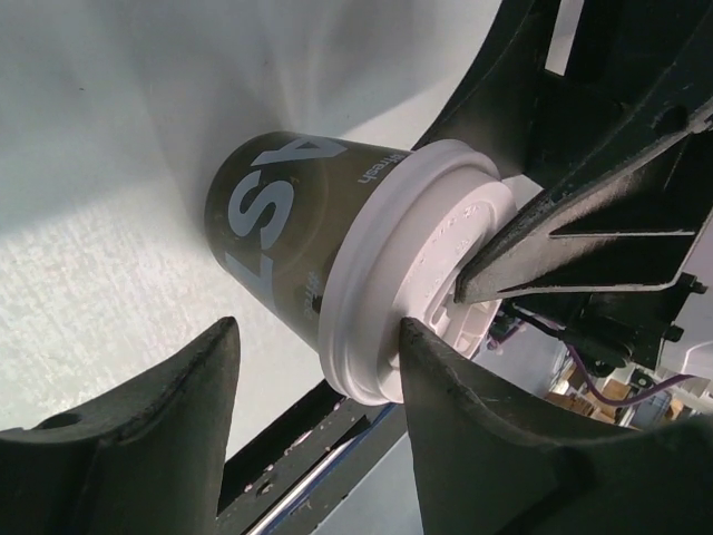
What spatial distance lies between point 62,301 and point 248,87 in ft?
0.347

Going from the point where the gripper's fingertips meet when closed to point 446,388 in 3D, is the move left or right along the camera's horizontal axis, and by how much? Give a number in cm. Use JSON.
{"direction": "right", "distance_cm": 2.9}

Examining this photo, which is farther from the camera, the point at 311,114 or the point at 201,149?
the point at 311,114

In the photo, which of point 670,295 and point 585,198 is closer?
point 585,198

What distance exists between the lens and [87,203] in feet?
0.507

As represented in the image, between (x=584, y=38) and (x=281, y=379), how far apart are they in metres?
0.225

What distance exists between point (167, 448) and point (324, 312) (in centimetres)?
6.1

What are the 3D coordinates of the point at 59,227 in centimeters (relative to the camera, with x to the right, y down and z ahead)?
(-9.8, -1.3, 15.1)

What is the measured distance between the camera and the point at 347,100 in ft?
0.758

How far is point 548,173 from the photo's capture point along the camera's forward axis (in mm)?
229

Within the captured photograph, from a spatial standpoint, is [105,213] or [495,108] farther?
[495,108]

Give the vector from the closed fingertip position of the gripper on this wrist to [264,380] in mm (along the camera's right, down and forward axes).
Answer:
(-40, 46, 120)

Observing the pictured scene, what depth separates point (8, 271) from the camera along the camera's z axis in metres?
0.144

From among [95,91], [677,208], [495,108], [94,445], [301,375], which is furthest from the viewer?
[301,375]

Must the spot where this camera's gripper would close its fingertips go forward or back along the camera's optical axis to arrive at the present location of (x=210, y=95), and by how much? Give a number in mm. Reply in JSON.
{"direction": "forward", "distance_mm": 25}

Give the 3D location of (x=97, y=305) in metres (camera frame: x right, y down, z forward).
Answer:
(-0.097, 0.014, 0.172)

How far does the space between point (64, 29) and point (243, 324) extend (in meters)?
0.146

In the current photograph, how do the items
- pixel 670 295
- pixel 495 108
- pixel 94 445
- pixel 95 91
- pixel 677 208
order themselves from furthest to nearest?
1. pixel 670 295
2. pixel 495 108
3. pixel 677 208
4. pixel 95 91
5. pixel 94 445

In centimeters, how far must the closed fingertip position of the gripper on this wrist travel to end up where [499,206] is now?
6.9

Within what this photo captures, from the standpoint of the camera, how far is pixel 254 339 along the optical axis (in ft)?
0.813

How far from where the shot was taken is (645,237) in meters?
0.183

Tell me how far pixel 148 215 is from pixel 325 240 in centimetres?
7.8

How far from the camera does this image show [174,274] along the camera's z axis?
0.193 m

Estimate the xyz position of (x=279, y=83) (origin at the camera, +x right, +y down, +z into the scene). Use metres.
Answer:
(-0.032, -0.076, 0.196)

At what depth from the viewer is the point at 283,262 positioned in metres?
0.150

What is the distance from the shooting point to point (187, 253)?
7.65 inches

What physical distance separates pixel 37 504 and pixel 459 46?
0.298m
